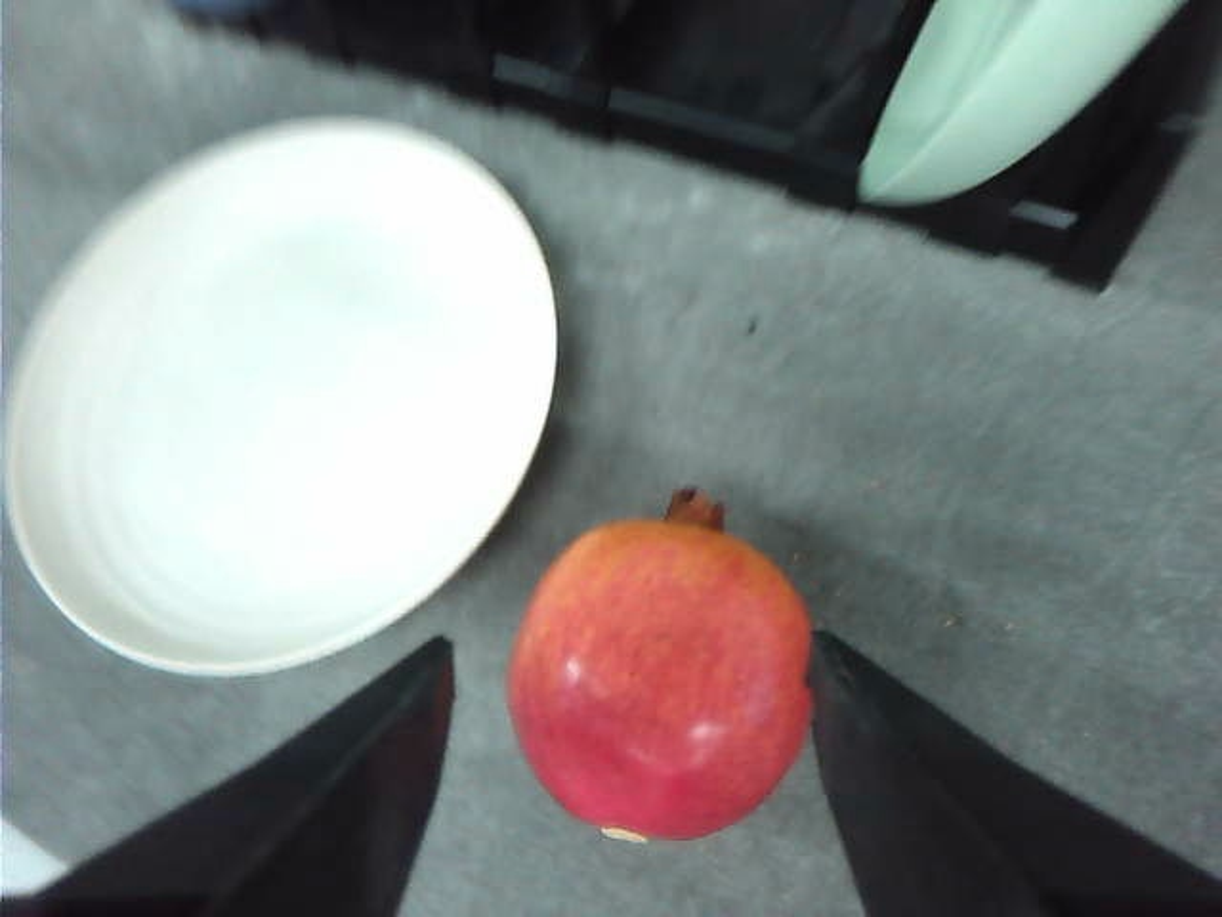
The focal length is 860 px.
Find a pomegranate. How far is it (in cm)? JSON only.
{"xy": [659, 696], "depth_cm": 18.7}
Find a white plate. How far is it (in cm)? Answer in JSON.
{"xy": [281, 390], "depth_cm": 31.7}
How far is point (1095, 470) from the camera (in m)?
0.254
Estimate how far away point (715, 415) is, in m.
0.283
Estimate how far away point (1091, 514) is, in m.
0.251
